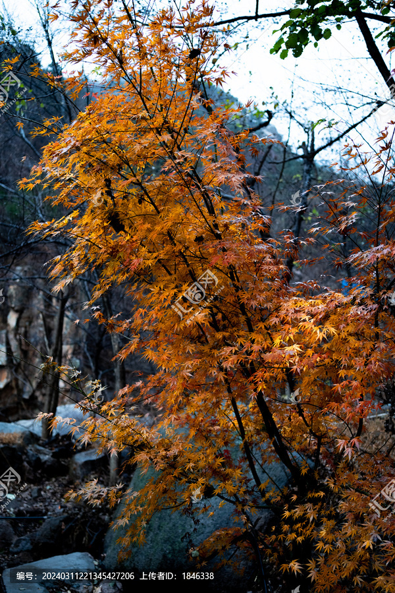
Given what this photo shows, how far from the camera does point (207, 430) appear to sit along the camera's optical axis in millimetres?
3668

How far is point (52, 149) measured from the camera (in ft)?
10.3

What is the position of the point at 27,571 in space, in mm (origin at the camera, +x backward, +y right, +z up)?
(-4109, -1664, -2698)

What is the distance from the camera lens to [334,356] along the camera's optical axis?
2832mm

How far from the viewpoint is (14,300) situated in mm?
15258

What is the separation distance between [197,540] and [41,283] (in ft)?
34.9

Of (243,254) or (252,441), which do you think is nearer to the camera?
(243,254)

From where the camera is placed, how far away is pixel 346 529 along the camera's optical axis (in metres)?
2.92

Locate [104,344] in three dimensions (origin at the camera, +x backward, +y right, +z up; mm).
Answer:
(-14773, -3287, -1684)

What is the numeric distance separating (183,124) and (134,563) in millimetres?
5018

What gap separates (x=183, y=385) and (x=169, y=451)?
75 cm

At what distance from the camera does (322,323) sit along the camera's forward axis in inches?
125

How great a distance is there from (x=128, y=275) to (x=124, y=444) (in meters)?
1.38

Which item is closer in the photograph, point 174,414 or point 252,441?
point 174,414

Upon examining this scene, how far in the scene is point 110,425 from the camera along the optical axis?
11.2ft

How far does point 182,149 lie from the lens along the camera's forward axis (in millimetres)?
3371

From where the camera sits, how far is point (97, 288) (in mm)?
3447

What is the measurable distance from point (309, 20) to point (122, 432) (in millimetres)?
4491

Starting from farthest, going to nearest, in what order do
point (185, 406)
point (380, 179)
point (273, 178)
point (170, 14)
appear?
point (273, 178)
point (380, 179)
point (185, 406)
point (170, 14)

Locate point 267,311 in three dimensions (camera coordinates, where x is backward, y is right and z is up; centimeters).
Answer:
(-352, 59, -12)

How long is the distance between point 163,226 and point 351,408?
1777 millimetres

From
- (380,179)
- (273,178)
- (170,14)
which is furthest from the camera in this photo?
(273,178)

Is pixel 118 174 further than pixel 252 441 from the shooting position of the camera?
No
